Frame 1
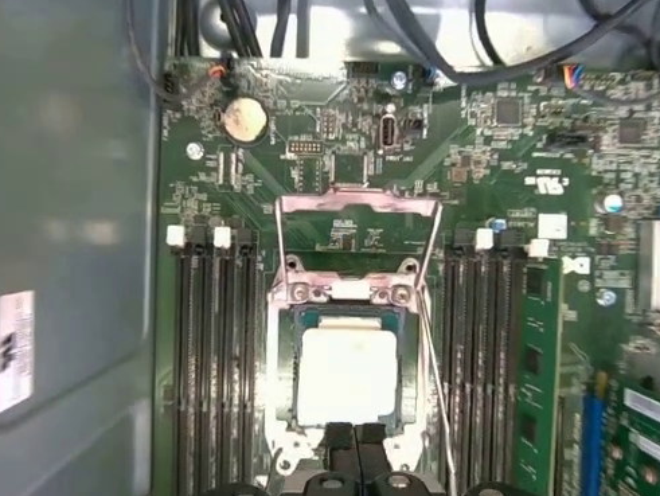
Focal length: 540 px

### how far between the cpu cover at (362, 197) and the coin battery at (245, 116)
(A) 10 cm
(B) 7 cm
(B)

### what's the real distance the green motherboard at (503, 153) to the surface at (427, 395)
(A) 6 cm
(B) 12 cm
(B)

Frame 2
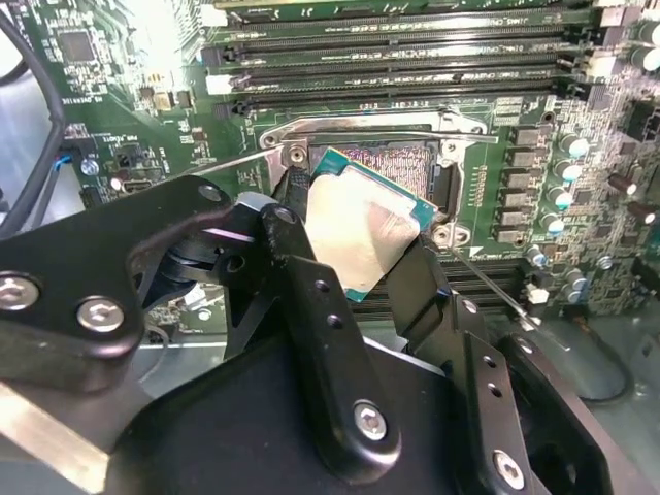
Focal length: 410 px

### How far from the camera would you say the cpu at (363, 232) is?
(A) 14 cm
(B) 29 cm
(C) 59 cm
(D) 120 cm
(A)

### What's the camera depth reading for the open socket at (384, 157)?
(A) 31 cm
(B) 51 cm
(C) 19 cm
(C)

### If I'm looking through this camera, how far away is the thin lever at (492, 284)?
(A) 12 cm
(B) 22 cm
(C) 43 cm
(B)

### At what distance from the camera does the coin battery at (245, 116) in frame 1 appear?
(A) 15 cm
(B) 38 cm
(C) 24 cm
(C)

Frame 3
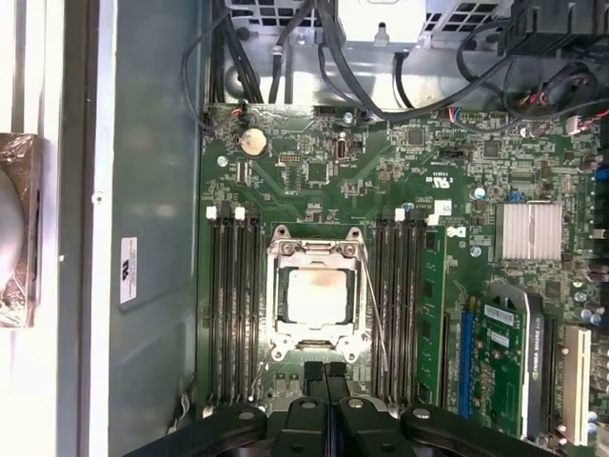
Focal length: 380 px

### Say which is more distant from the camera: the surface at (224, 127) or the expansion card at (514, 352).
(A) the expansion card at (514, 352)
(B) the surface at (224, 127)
(B)

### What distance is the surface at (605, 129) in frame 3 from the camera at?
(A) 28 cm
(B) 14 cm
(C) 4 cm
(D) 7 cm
(A)

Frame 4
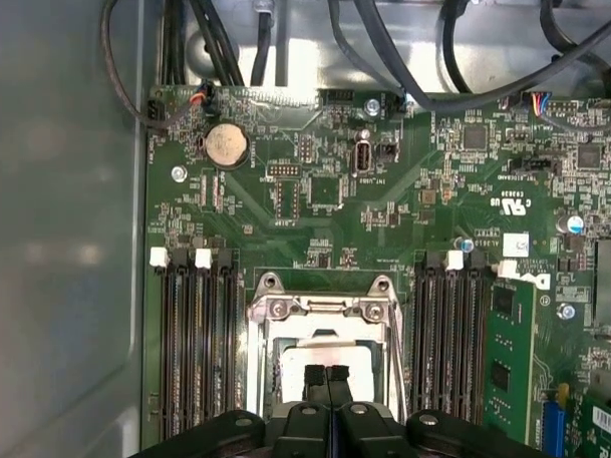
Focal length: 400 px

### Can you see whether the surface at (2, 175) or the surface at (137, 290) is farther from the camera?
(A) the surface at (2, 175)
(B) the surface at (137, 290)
(B)

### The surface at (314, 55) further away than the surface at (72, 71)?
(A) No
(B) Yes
(B)

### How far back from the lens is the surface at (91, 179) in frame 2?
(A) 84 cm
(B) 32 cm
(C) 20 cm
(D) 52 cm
(C)

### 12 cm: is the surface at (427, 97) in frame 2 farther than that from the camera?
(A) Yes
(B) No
(A)

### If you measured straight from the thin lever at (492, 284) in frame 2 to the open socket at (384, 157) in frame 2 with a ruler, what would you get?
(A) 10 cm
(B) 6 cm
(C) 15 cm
(A)

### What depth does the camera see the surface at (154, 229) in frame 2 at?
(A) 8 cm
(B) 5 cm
(A)

